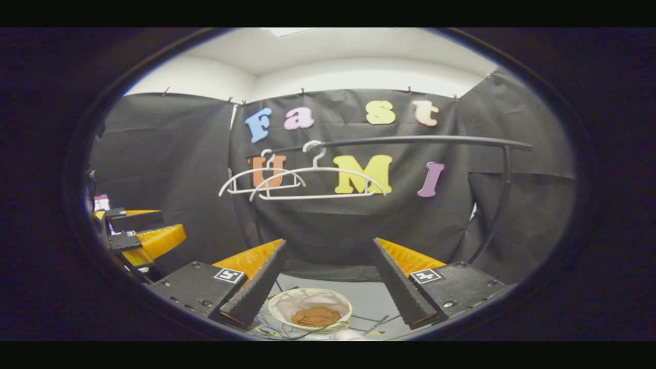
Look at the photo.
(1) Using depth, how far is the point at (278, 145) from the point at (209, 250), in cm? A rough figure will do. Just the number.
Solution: 109
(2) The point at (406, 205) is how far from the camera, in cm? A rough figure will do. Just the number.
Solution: 88
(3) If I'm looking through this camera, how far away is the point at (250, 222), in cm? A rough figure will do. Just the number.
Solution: 95
